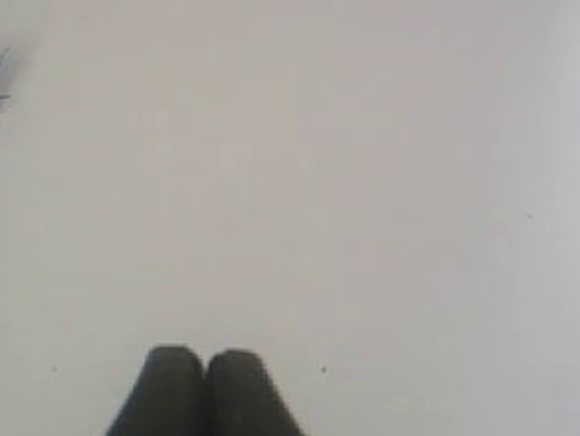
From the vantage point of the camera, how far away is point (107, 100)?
1.509 feet

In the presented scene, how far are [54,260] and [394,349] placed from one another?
13.2 centimetres

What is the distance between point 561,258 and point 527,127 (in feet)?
0.291

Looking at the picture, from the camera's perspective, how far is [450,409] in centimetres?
32.3

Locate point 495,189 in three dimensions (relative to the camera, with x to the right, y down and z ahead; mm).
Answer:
(85, -12, 416)

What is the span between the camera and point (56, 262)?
369mm

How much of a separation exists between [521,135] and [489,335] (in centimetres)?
13.0

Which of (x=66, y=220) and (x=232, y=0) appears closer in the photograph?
(x=66, y=220)

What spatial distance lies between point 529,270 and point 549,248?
16 mm

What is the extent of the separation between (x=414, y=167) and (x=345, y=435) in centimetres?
14.8

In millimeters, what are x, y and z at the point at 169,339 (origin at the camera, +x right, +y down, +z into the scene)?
(-42, 42, 341)

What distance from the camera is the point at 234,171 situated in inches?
16.50

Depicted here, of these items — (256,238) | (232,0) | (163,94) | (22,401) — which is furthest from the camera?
(232,0)

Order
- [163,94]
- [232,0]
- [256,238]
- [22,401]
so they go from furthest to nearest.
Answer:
1. [232,0]
2. [163,94]
3. [256,238]
4. [22,401]

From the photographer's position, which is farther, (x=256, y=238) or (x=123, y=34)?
(x=123, y=34)

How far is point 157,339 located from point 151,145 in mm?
118

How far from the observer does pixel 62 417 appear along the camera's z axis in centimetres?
31.2

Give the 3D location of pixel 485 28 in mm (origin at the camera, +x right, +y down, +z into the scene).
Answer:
(103, -101, 525)

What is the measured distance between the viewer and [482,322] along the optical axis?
1.165 feet

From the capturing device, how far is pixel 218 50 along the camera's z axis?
19.68 inches

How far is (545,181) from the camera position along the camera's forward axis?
0.421 meters

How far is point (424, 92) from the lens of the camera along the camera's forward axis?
1.554 ft
